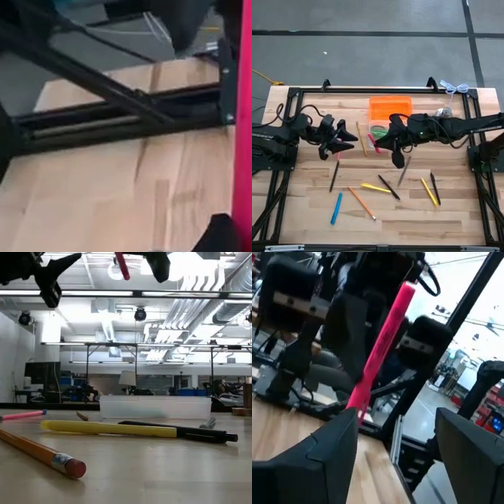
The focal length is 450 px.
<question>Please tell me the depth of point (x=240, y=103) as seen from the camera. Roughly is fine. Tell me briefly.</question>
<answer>Its depth is about 90 millimeters.</answer>
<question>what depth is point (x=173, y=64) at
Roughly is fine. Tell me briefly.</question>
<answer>Its depth is about 725 millimeters.</answer>
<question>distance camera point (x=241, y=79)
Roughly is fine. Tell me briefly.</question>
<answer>Approximately 89 millimeters.</answer>
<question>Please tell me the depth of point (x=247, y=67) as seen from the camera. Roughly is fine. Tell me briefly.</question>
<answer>Approximately 87 millimeters.</answer>
